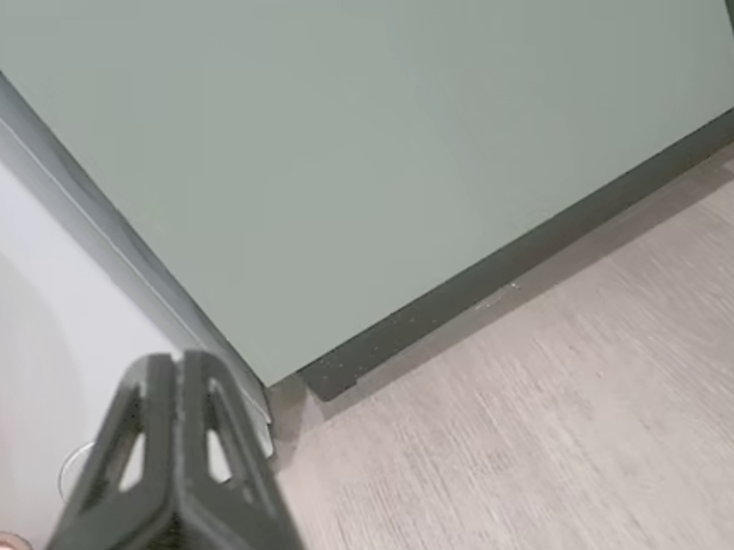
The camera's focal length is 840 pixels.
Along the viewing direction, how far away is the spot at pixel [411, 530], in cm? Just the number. 65.6
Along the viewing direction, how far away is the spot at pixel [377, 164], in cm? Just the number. 61.7
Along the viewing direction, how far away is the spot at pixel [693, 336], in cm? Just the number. 67.8
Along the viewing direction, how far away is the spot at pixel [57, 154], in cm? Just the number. 54.3
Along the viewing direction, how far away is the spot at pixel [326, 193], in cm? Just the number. 61.7
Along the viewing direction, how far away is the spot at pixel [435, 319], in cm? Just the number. 75.0
